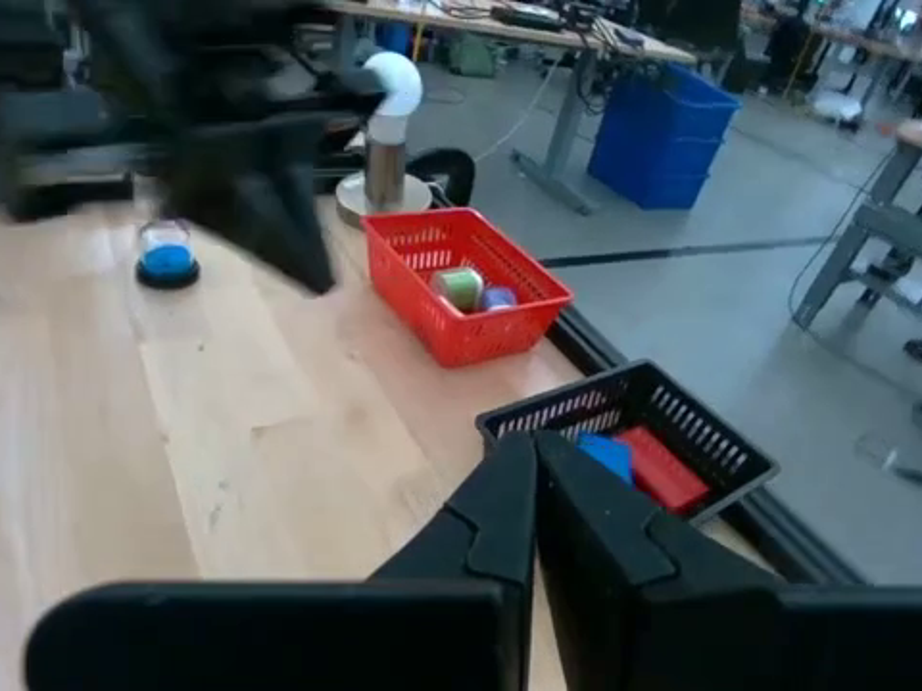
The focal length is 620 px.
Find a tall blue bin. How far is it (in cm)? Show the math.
Location: (665, 123)
Edges: (605, 111), (712, 159)
Size in pixels = sqrt((712 - 605)^2 + (159 - 111)^2) = 117 px
True size: about 59.9 cm
Depth = focal length * true size / size in pixels = 620 * 59.9 / 117 = 317.4 cm
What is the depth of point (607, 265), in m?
2.597
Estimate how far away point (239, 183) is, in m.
0.270
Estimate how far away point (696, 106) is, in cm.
290.6
